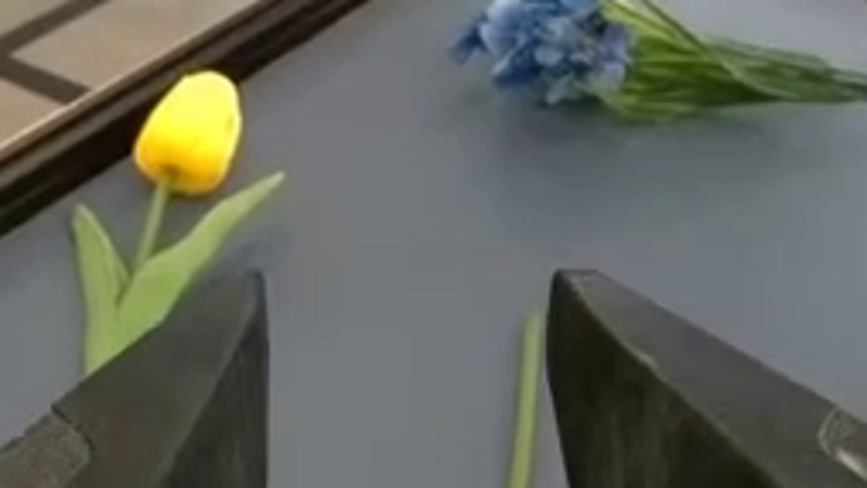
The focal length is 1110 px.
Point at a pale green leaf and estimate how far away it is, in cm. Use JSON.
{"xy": [172, 271], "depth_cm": 34.5}
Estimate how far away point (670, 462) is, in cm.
7.8
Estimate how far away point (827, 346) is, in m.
0.34
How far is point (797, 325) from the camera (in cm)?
35.3
